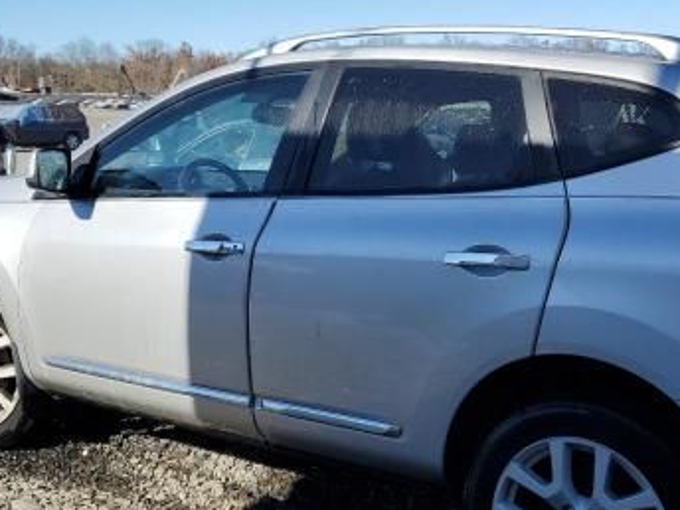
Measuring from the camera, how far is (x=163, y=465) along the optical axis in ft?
12.9

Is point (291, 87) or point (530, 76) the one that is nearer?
point (530, 76)

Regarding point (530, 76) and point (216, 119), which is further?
point (216, 119)

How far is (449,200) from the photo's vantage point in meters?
2.71

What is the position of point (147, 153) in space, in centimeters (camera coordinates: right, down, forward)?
(-74, -39, 365)

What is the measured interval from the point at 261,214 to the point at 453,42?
87cm

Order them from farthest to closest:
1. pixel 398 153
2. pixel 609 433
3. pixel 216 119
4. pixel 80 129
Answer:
pixel 80 129
pixel 216 119
pixel 398 153
pixel 609 433

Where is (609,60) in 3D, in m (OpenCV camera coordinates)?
(0.80, -0.58, 2.62)

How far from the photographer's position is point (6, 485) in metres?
3.76

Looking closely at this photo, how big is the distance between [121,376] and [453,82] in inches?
66.8

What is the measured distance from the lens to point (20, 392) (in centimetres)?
397

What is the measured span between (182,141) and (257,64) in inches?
17.8

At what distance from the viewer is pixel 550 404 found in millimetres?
2480

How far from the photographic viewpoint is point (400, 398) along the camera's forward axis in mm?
2764

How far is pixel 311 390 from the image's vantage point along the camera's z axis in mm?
2981

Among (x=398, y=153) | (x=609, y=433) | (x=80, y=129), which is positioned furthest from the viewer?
(x=80, y=129)

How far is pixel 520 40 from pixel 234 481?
6.86ft

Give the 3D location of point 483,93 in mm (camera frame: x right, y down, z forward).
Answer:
(446, -500, 2781)

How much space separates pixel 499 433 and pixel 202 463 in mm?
1761

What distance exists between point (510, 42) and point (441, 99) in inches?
11.9

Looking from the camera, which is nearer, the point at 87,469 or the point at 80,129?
the point at 87,469

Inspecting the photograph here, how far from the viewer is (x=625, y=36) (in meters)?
2.80

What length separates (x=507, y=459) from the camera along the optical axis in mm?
2555
